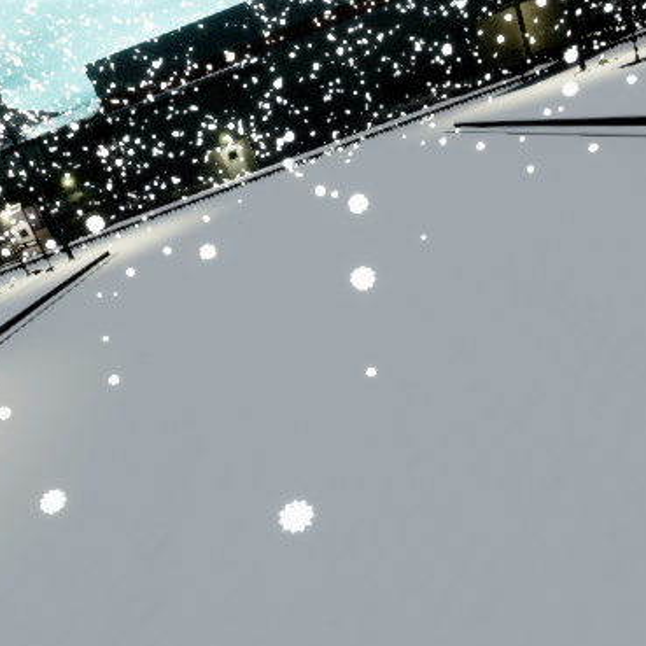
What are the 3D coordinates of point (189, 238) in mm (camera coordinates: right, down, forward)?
(-4781, -3037, 19560)

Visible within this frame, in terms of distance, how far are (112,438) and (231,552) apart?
2.89m

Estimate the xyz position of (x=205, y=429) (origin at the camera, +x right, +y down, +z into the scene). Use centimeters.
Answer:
(-117, 103, 556)

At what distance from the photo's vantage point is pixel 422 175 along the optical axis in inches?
587

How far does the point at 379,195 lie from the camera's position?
47.5 ft

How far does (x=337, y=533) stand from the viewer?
3.64 m

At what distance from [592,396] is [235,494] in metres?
2.69

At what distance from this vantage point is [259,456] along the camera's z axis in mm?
4751

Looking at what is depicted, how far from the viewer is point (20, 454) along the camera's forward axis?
6.60m

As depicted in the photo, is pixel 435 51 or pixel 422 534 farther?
pixel 435 51

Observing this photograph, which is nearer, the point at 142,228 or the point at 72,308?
the point at 72,308

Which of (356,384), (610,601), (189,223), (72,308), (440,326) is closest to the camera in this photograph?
(610,601)

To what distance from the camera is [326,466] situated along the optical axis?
14.1ft

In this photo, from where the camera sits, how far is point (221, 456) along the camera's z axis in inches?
196

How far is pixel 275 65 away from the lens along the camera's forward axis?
1512 inches

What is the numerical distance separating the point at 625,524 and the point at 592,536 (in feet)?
0.60

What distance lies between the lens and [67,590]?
13.1 ft

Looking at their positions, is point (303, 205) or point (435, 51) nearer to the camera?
point (303, 205)

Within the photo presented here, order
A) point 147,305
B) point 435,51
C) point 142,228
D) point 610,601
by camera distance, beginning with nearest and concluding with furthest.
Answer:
1. point 610,601
2. point 147,305
3. point 142,228
4. point 435,51

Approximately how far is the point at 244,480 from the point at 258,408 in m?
1.13

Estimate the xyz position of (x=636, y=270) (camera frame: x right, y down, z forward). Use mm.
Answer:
(3026, -532, 5588)

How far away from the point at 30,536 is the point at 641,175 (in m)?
8.91

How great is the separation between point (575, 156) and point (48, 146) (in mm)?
38497
